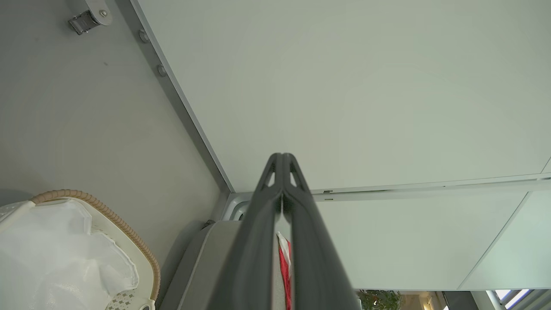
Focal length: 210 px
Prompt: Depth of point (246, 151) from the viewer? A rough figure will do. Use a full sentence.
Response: Seen from the camera, point (246, 151) lies at a depth of 762mm.

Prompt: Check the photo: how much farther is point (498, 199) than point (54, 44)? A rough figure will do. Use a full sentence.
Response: From the camera, point (498, 199) is more distant than point (54, 44) by 327mm.

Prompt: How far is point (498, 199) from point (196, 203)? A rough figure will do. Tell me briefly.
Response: The Euclidean distance from point (498, 199) to point (196, 203) measures 1136mm.

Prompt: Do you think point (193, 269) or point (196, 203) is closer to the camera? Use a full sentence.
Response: When point (193, 269) and point (196, 203) are compared by distance to the camera, the closer is point (193, 269).

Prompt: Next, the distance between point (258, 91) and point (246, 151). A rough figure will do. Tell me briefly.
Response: The 3D distance between point (258, 91) and point (246, 151) comes to 223mm.

